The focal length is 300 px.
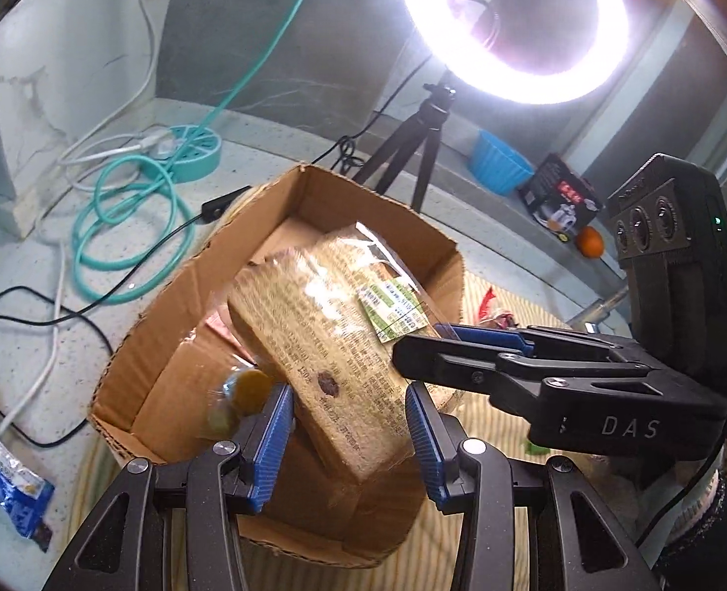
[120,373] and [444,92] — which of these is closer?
[120,373]

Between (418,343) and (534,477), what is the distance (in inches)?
2.74

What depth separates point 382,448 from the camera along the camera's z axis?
0.375 ft

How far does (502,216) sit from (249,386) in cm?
46.4

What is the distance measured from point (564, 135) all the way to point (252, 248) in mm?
601

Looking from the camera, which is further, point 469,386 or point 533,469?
point 469,386

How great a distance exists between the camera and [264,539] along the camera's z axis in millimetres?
93

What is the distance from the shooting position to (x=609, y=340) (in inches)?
4.67

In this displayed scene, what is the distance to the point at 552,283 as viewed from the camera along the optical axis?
53.7cm

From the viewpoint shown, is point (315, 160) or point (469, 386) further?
point (315, 160)

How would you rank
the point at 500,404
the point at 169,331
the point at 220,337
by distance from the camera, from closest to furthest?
the point at 500,404 → the point at 169,331 → the point at 220,337

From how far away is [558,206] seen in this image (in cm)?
43.4

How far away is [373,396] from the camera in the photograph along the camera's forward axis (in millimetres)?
122

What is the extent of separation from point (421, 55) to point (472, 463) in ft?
1.775

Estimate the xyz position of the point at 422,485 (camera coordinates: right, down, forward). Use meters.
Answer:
(0.032, 0.100, 0.136)

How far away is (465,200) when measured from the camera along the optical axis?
0.451 meters

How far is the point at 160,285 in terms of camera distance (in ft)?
0.750

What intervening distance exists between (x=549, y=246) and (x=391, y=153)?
361mm

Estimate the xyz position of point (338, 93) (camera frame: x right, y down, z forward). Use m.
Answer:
(-0.031, -0.278, 0.349)

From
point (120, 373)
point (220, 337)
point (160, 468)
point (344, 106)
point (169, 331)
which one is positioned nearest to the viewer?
point (160, 468)

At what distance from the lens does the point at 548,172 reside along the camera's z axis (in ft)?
1.445

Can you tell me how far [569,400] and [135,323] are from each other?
175mm

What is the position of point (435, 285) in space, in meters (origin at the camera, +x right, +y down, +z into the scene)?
(0.067, -0.010, 0.275)
